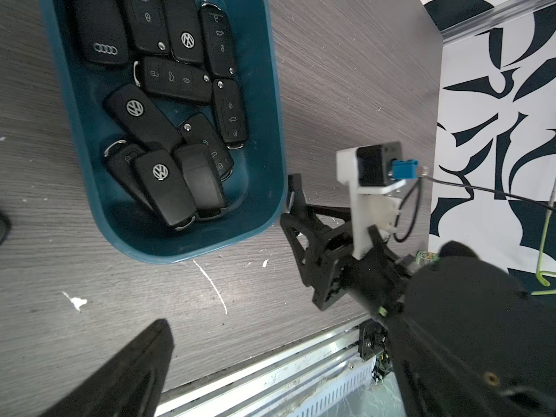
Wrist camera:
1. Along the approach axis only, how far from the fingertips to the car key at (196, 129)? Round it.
Approx. 17 cm.
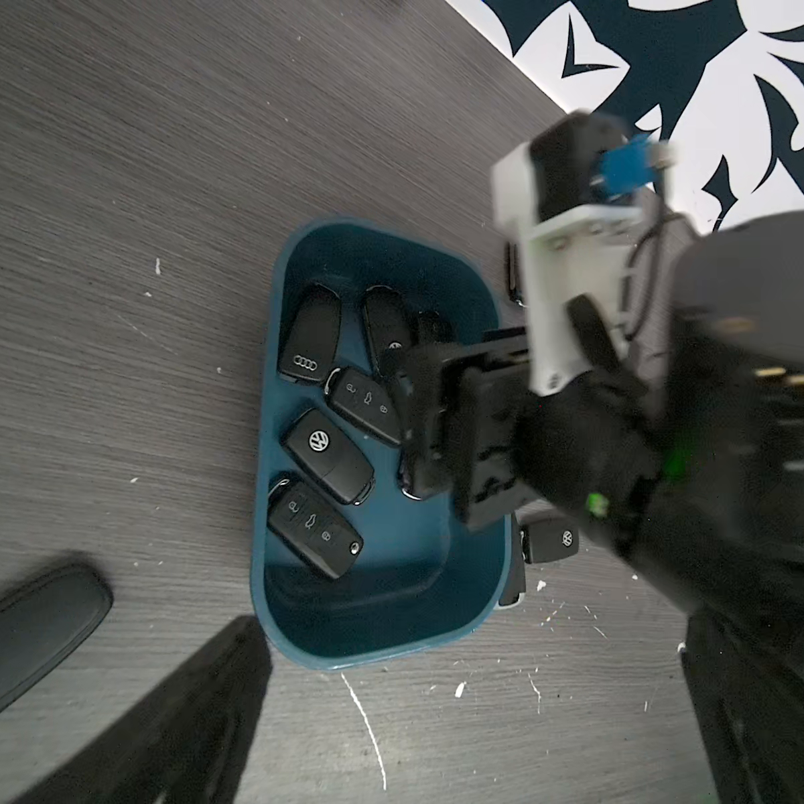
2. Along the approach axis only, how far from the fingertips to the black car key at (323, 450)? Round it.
Approx. 18 cm.
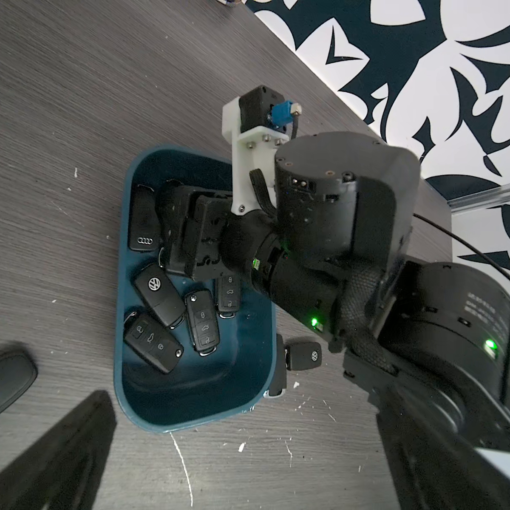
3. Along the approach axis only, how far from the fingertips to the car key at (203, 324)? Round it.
Approx. 19 cm.
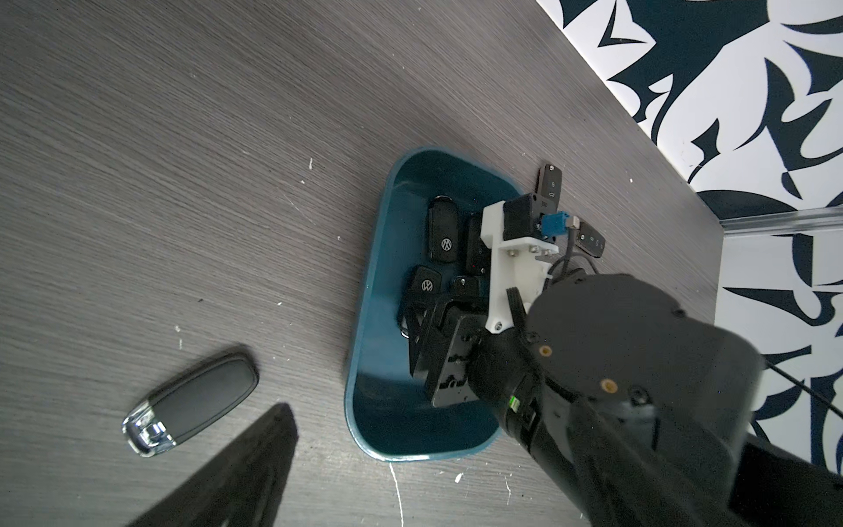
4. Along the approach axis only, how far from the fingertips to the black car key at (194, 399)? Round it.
Approx. 8 cm.
